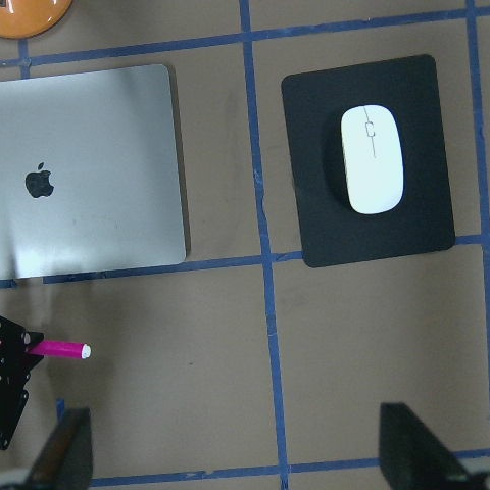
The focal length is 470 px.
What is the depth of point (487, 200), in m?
0.502
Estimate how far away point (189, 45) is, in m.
0.500
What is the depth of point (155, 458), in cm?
53.0
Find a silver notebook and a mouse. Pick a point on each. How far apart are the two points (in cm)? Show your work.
Silver notebook: pixel (33, 178), depth ≈ 50.8 cm
Mouse: pixel (373, 157), depth ≈ 48.2 cm
Offset in the image plane ≈ 35.5 cm
Depth offset = 50.8 - 48.2 = 2.6 cm
Straight-line distance = sqrt(offset in the image plane^2 + depth offset^2) = sqrt(35.5^2 + 2.6^2) = 35.6 cm
